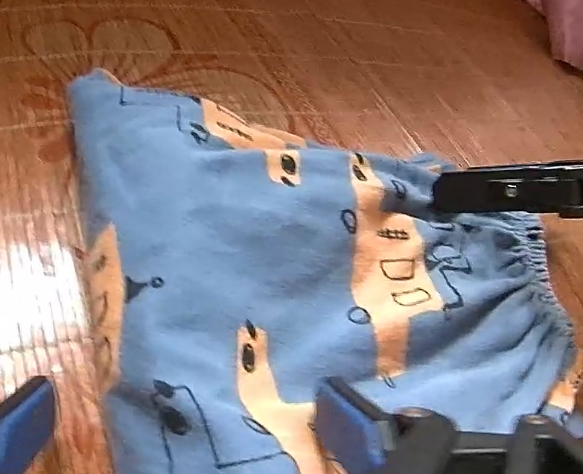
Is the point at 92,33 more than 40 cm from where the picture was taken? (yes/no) no
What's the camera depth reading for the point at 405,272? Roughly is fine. 22 cm
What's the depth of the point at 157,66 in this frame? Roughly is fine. 29 cm
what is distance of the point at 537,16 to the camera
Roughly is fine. 69 cm
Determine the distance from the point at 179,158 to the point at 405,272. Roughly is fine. 10 cm
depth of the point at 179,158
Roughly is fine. 18 cm
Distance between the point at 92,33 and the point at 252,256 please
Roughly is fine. 19 cm
